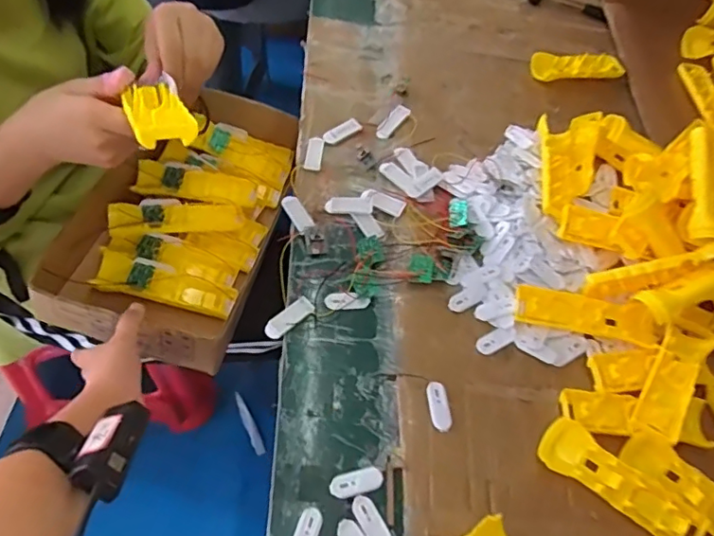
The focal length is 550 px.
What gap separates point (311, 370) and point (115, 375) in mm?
185

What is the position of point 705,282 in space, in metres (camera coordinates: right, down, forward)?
(0.381, 0.016, 0.597)

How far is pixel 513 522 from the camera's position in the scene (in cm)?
51.1

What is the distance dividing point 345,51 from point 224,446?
861 millimetres

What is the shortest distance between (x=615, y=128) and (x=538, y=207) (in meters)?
0.172

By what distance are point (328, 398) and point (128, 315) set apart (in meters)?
0.212

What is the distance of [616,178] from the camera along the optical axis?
2.463 ft

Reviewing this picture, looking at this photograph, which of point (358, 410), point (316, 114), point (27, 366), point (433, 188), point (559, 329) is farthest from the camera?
point (27, 366)

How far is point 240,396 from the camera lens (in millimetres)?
1239

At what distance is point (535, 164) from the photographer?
28.02 inches

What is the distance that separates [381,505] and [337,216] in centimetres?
32.8

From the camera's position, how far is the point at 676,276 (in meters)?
0.625

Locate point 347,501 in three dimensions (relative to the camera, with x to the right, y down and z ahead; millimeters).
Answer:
(-9, 214, 502)

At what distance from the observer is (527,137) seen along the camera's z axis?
0.743m

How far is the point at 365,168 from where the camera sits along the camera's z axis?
0.709 m

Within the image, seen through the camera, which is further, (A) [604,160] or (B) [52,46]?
(A) [604,160]

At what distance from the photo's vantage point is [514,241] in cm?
65.4

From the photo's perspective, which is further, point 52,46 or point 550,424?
point 52,46

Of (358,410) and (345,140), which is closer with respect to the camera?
(358,410)

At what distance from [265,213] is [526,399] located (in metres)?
0.436

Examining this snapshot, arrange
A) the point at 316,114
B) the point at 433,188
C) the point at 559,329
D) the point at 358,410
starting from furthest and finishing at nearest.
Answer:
1. the point at 316,114
2. the point at 433,188
3. the point at 559,329
4. the point at 358,410

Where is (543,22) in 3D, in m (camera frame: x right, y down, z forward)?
(0.319, -0.421, 0.937)

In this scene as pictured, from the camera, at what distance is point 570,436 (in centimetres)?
54.5
